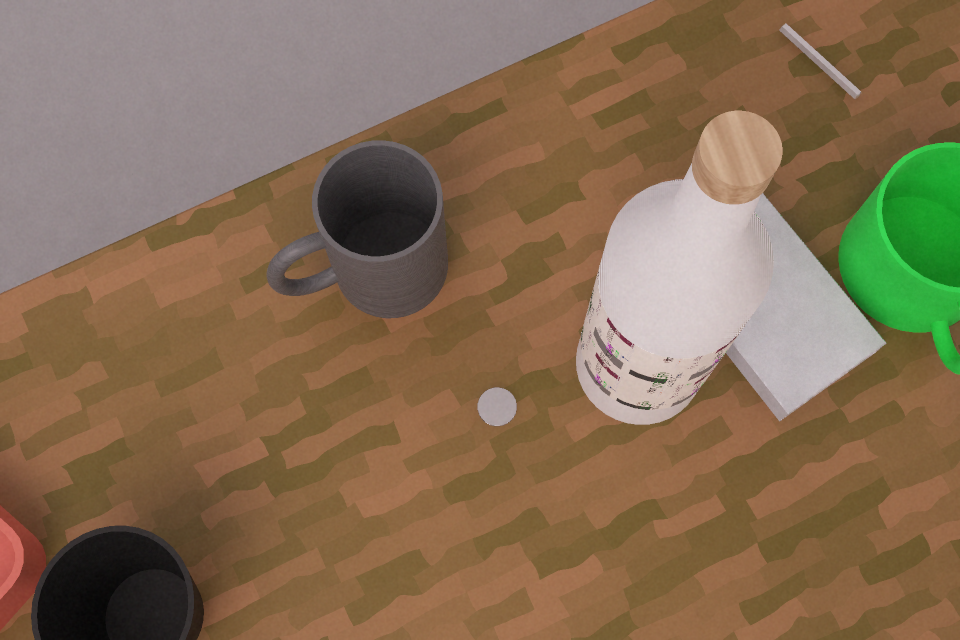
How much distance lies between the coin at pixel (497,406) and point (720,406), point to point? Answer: roughly 13.2 centimetres
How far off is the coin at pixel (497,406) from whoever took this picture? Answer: The depth is 71.7 centimetres.
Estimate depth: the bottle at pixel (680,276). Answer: 51.0 centimetres or so.
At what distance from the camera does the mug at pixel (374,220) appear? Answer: Roughly 74.9 centimetres.
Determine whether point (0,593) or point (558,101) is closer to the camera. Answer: Should be point (0,593).
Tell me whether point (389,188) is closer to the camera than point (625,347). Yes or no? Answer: No.
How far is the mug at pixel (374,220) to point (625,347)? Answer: Somewhere around 22.4 centimetres.
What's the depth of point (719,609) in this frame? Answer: Looks like 68.4 centimetres.
